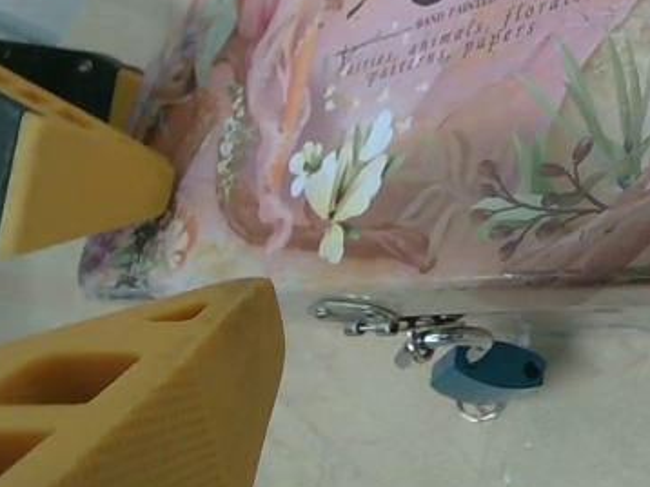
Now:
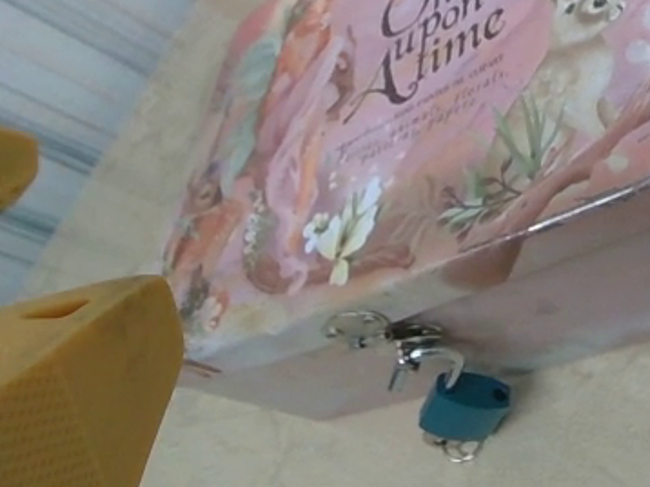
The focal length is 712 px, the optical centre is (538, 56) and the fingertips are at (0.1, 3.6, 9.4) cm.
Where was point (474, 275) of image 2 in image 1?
[522, 301]
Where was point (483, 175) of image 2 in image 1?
[545, 157]
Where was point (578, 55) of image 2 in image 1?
out of view
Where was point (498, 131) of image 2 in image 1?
[570, 89]
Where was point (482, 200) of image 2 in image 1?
[541, 200]
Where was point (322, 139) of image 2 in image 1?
[319, 33]
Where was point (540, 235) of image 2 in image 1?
[633, 286]
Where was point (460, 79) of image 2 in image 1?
out of view
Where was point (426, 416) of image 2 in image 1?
[439, 379]
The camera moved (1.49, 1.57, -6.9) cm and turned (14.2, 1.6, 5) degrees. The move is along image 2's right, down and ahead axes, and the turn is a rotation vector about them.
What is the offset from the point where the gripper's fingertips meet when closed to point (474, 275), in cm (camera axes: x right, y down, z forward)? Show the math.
Match in image 1: (522, 301)
Lens distortion: small
With the camera's turn undone = (522, 301) rotated by (-14.2, -1.6, -5) degrees = (531, 523)
Parallax in y = 523 - 275 = 248 px
Pixels from centre = 523 - 56 = 467 px
Depth = (focal length * move down - pixels from centre * move ahead) / parallax = (712 * 1.57 - 467 * (-6.9)) / 248 = (1117.84 - (-3222.3)) / 248 = 4340.14 / 248 = 17.5 cm
Right of the camera = (x - centre x) * depth / focal length = (474 - 538) * 17.5 / 712 = -1.6 cm
Down from the camera = (y - centre y) * depth / focal length = (275 - 56) * 17.5 / 712 = 5.4 cm
From the fingertips = (right, down, depth) - fingertips = (-1.6, 5.4, 17.5) - (0.1, 3.6, 9.4) = (-1.7, 1.8, 8.1) cm
Is that point where the fingertips would close? no
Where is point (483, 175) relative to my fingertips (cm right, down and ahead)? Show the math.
Match in image 1: (545, 157)
Lens distortion: small
With the camera's turn undone = (545, 157) rotated by (-14.2, -1.6, -5) degrees = (542, 347)
Parallax in y = 347 - 175 = 172 px
Pixels from centre = 347 - 56 = 291 px
Depth = (focal length * move down - pixels from centre * move ahead) / parallax = (712 * 1.57 - 291 * (-6.9)) / 172 = (1117.84 - (-2007.9)) / 172 = 3125.74 / 172 = 18.2 cm
Right of the camera = (x - centre x) * depth / focal length = (483 - 538) * 18.2 / 712 = -1.4 cm
Down from the camera = (y - centre y) * depth / focal length = (175 - 56) * 18.2 / 712 = 3.0 cm
From the fingertips = (right, down, depth) - fingertips = (-1.4, 3.0, 18.2) - (0.1, 3.6, 9.4) = (-1.5, -0.6, 8.8) cm
Is that point where the fingertips would close? no
